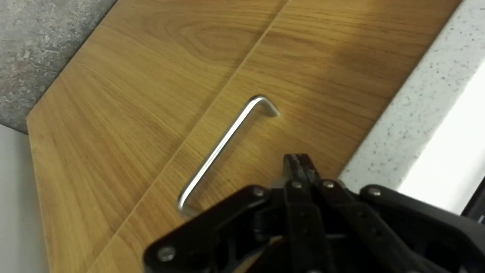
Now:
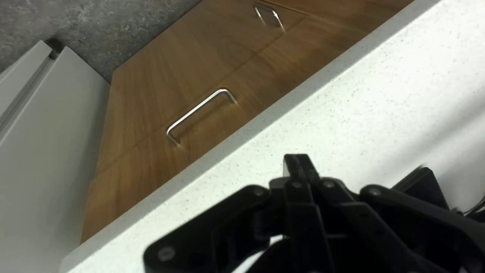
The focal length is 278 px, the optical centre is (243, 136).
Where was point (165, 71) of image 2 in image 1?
[109, 97]
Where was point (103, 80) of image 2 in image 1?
[15, 132]
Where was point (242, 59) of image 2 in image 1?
[240, 45]
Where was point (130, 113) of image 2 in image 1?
[77, 172]
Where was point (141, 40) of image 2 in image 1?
[53, 66]
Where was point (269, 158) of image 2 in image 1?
hidden
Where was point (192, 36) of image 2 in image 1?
[131, 40]
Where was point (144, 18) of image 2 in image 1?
[48, 36]
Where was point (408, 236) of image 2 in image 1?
on the gripper
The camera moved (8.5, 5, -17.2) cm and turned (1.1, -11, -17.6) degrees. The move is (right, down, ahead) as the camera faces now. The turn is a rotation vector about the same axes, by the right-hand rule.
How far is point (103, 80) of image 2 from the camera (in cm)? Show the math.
Match in image 1: (15, 132)
Lens distortion: small
With the camera's turn undone = (15, 132) rotated by (-1.1, 11, 17.6) degrees = (102, 85)
Shift in y = 85 - 80 = 5 px, too small to triangulate
Depth ≈ 104.2 cm
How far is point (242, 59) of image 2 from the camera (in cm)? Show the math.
Match in image 1: (240, 45)
Lens distortion: small
With the camera's turn undone = (240, 45) rotated by (-1.1, 11, 17.6) degrees = (321, 60)
Shift in x = 321 - 242 = 79 px
Pixels from centre = 321 - 243 = 78 px
Depth = (focal length × move right - pixels from centre × move ahead) / shift = (278 × 8.5 - 78 × (-17.2)) / 79 = (2363 - (-1341.6)) / 79 = 3704.6 / 79 = 46.9 cm
